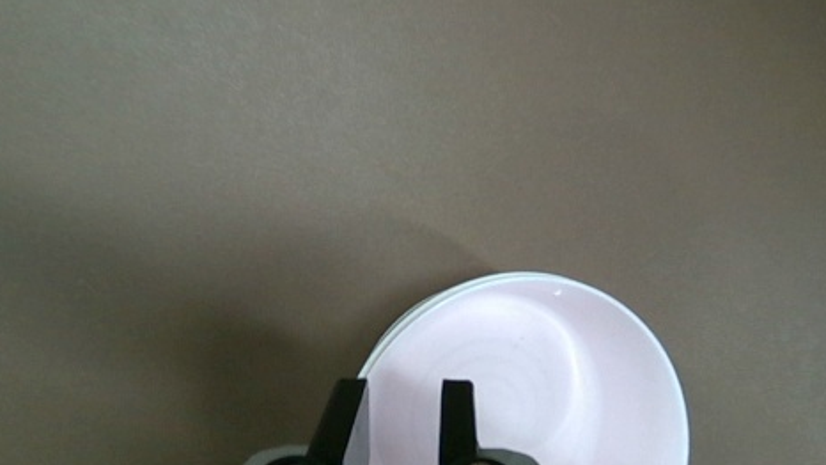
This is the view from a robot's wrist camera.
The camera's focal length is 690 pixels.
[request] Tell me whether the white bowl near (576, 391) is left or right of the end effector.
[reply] Right
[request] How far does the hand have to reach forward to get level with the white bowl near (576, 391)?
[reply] Approximately 9.6 centimeters
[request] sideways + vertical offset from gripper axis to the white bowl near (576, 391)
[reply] Right 6.0 centimeters, then down 3.5 centimeters
